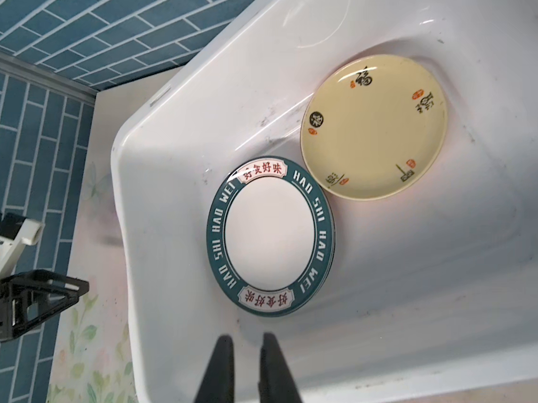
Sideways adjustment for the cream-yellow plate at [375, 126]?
Roughly 6 in to the right.
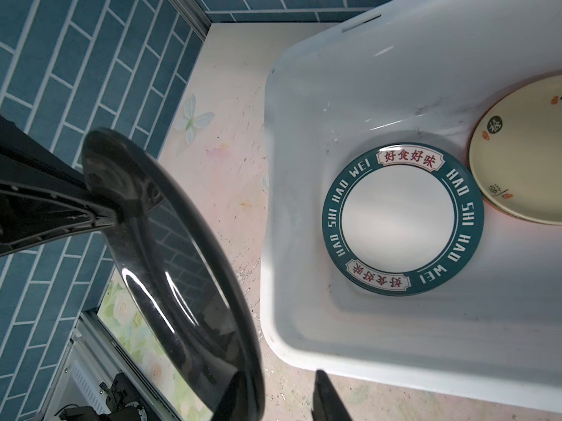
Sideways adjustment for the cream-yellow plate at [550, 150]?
Roughly 11 in to the right.
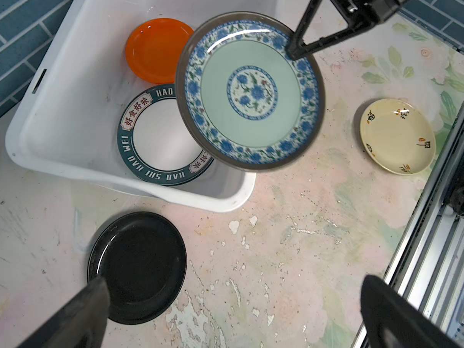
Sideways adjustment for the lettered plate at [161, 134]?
Roughly 5 in to the left.
